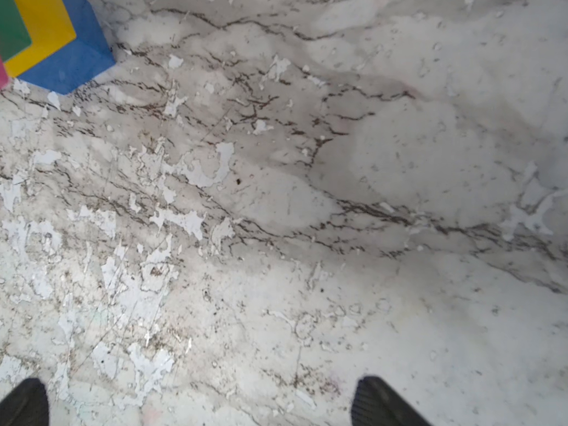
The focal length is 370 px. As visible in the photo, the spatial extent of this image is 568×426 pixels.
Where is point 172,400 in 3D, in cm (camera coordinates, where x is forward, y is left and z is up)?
(18.2, 5.6, -8.8)

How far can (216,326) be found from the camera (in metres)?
0.179

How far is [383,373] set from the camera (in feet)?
0.609

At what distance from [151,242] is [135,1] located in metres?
0.109

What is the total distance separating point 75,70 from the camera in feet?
0.475

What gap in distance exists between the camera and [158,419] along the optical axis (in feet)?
0.600

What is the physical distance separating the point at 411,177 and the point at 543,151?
0.162ft

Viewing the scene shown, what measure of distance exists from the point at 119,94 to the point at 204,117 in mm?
44

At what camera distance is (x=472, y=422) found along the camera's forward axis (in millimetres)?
190

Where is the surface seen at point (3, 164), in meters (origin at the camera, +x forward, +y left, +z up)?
(0.164, 0.147, 0.024)

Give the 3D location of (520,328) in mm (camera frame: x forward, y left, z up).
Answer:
(186, -94, -44)

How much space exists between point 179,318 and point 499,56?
0.174m

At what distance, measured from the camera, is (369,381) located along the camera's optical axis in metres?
0.107

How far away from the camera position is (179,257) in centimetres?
17.5

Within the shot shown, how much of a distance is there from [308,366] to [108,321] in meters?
0.100

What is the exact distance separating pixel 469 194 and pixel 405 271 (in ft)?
0.129

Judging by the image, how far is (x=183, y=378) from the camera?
0.594 ft

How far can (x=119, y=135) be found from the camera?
0.166 meters
